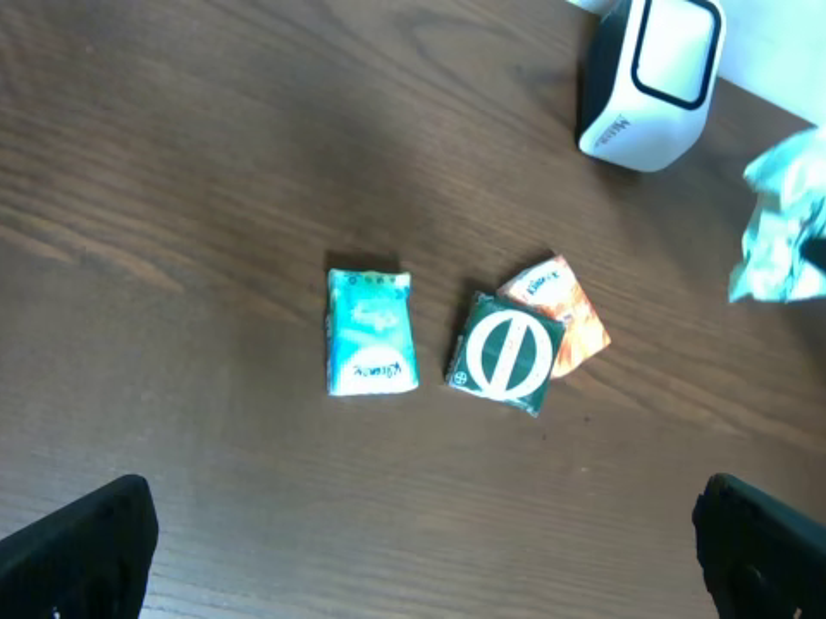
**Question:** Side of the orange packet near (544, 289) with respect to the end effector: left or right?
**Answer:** right

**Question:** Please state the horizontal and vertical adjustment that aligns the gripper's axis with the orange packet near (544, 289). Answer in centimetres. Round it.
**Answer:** right: 9 centimetres, down: 9 centimetres

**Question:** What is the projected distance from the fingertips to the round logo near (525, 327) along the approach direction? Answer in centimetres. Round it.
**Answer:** 25 centimetres

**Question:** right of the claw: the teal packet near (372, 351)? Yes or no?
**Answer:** no

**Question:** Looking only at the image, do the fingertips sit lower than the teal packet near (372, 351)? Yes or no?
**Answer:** yes

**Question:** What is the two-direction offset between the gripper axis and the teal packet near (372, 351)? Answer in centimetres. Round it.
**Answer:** left: 3 centimetres, down: 9 centimetres

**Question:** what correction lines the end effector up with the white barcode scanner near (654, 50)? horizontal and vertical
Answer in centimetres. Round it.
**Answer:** right: 17 centimetres, up: 6 centimetres

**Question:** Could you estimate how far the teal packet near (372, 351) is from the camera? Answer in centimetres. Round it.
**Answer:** 33 centimetres

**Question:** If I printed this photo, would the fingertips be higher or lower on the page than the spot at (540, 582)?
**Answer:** higher

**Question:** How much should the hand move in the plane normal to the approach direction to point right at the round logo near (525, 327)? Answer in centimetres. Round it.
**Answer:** right: 7 centimetres, down: 10 centimetres

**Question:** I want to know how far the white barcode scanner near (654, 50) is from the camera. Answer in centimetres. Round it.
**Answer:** 42 centimetres

